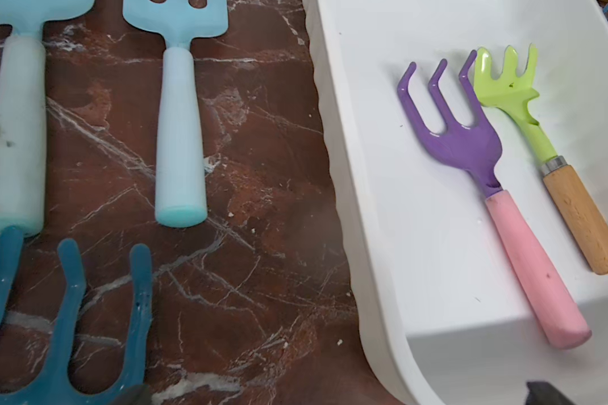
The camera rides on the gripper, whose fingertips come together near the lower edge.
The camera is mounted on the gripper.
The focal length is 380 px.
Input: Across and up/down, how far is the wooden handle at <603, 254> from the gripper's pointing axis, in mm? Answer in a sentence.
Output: Shift 193 mm right and 78 mm down.
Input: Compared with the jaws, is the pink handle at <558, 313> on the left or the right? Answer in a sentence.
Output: It's right for the pink handle at <558, 313>.
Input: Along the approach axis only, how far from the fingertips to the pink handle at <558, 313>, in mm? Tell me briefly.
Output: About 119 mm.
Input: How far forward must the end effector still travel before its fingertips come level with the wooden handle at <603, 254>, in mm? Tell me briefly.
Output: Estimated 164 mm.
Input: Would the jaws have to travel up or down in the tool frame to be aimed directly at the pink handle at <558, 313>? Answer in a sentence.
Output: You'd move down.
